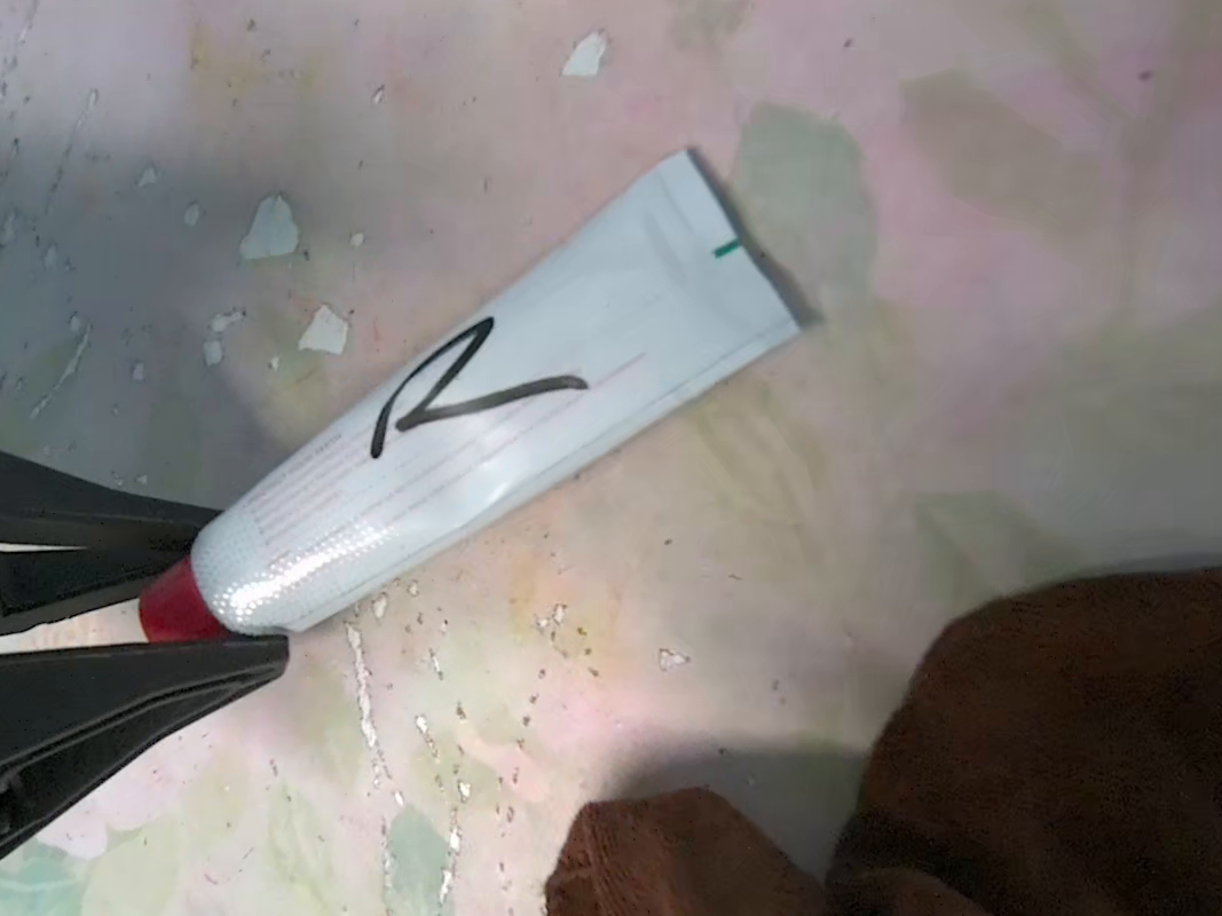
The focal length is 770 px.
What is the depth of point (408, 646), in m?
0.212
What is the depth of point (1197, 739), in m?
0.133
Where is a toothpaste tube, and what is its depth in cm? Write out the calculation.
Pixel: (646, 308)
Opposite edges: (142, 623), (740, 241)
Apparent size = sqrt((740 - 142)^2 + (623 - 241)^2) = 710 px
True size: about 17.2 cm
Depth = focal length * true size / apparent size = 770 * 17.2 / 710 = 18.7 cm
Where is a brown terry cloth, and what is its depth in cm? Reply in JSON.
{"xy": [677, 905], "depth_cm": 14.1}
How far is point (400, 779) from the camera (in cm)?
21.3
